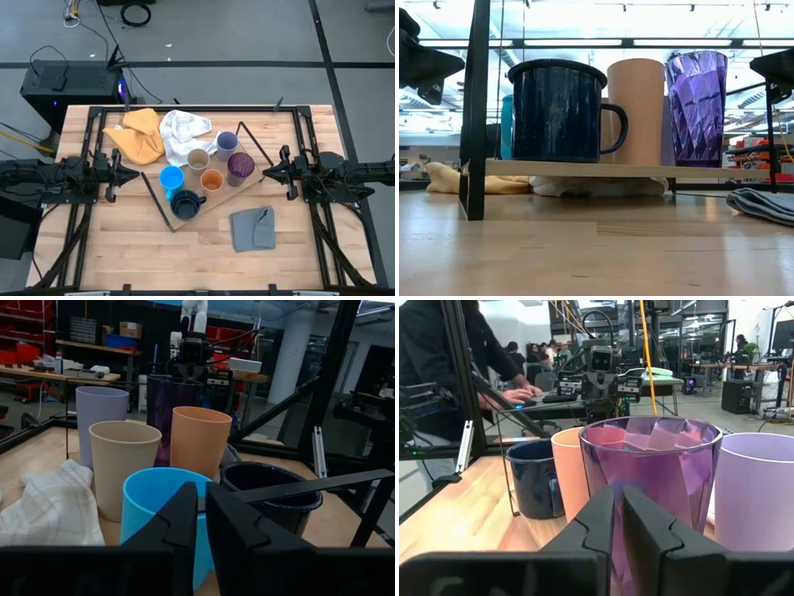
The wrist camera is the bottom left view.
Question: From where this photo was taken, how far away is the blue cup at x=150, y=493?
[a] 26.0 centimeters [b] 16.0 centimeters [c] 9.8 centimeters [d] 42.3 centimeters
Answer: [a]

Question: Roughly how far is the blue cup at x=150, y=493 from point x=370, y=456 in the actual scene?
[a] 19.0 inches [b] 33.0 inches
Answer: [b]

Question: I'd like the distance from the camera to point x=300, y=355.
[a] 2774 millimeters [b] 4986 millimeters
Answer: [b]

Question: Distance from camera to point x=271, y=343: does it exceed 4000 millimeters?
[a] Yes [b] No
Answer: [a]

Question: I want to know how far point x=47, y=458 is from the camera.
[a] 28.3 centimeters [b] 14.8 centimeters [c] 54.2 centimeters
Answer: [c]

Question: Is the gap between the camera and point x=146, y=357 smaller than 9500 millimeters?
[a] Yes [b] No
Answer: [a]

